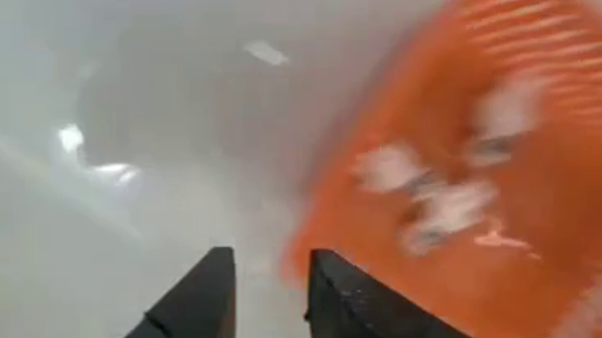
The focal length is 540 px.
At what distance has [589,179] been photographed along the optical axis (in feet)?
0.780

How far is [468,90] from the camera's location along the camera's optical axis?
8.60 inches

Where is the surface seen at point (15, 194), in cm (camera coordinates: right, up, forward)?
(-11.0, -1.0, 19.6)

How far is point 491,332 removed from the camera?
0.245 m

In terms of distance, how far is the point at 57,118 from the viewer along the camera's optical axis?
7.64 inches

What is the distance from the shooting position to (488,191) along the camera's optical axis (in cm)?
22.9

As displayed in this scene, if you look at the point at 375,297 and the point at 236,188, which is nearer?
the point at 375,297

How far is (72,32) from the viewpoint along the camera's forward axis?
7.44 inches

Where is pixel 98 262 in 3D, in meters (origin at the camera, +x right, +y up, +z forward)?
(-0.082, -0.038, 0.208)

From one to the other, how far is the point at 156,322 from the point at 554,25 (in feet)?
0.523

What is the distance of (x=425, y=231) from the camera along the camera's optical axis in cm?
22.1

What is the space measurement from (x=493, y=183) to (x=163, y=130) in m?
0.134

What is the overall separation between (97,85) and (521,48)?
0.153 meters

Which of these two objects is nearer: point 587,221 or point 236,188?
point 236,188

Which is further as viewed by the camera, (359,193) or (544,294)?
(544,294)

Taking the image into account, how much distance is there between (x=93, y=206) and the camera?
8.00 inches

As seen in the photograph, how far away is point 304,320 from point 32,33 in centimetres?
15.7

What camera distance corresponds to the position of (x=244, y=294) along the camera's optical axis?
0.731 ft

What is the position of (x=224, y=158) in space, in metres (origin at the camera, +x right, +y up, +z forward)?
(-0.030, 0.004, 0.209)

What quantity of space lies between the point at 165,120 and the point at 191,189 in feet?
0.095

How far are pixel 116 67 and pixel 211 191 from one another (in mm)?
59

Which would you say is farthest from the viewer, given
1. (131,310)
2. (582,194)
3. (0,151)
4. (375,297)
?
(582,194)

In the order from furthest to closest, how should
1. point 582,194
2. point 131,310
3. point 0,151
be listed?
point 582,194 > point 131,310 > point 0,151
